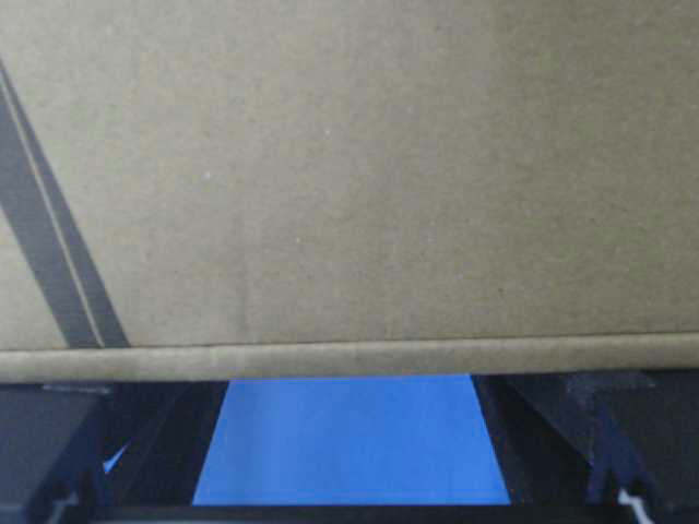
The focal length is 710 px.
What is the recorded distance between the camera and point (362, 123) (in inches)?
3.08

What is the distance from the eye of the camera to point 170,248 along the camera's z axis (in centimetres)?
8.6

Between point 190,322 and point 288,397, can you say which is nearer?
point 190,322

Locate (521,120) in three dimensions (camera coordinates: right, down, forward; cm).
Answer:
(1.9, -1.7, 7.8)

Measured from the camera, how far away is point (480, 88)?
0.076 meters

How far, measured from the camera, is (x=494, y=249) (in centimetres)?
8.5

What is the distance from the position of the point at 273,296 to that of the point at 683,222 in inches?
1.97

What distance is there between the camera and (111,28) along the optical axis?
0.074 meters

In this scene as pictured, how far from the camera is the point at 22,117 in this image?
0.078 metres

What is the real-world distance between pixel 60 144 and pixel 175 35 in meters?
0.019

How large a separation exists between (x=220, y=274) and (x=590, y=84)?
0.048 metres

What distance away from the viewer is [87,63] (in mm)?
75

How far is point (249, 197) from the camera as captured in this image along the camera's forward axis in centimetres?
8.2

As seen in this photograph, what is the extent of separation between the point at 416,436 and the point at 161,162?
25.5 cm

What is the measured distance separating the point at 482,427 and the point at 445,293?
0.241 m

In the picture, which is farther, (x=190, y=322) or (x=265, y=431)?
(x=265, y=431)

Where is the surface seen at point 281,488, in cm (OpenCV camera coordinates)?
(-2.9, 9.7, 31.7)

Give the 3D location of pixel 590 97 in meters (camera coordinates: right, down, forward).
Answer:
(0.027, -0.019, 0.077)

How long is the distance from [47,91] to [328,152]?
3.1 centimetres

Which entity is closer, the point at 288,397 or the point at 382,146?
the point at 382,146

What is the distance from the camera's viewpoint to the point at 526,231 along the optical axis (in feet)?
0.277
